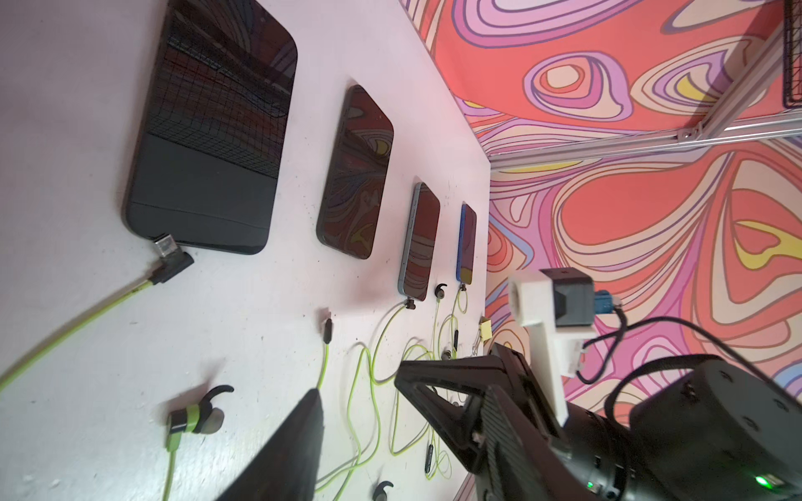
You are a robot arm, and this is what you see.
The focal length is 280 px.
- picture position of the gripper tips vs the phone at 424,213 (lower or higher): lower
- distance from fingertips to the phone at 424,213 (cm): 31.5
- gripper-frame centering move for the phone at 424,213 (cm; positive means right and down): [3.2, 5.1]
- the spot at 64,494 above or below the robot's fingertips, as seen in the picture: below
